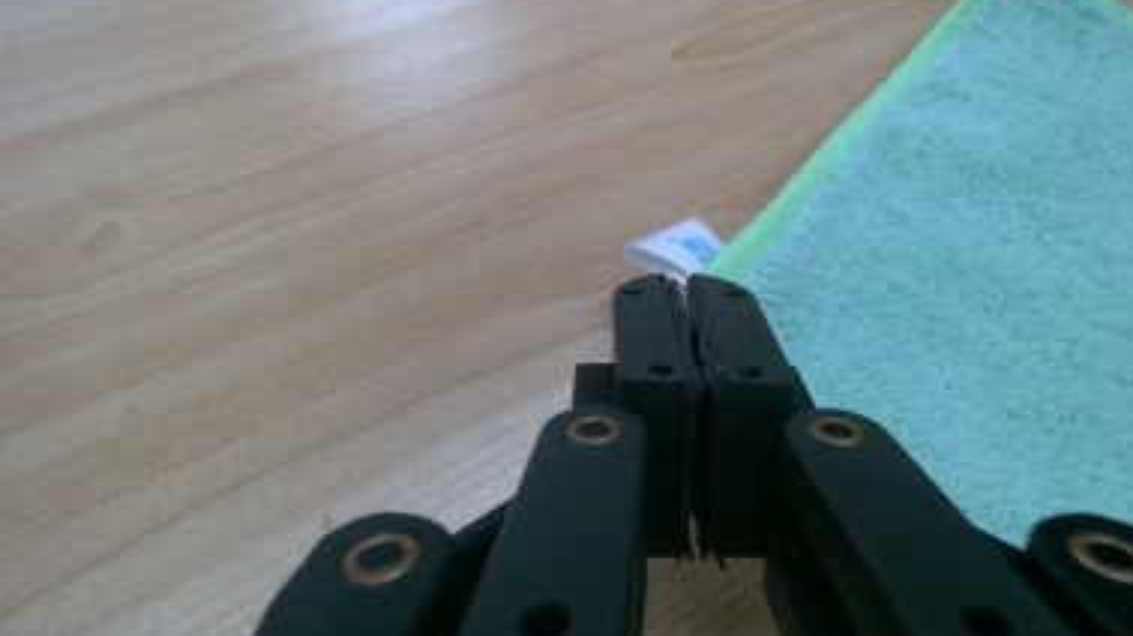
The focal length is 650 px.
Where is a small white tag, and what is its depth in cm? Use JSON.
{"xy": [672, 253], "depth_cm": 16.1}
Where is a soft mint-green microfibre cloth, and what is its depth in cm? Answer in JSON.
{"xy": [1002, 259], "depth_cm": 17.5}
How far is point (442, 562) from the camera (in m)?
0.061
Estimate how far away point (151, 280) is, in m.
0.143
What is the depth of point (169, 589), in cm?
11.5
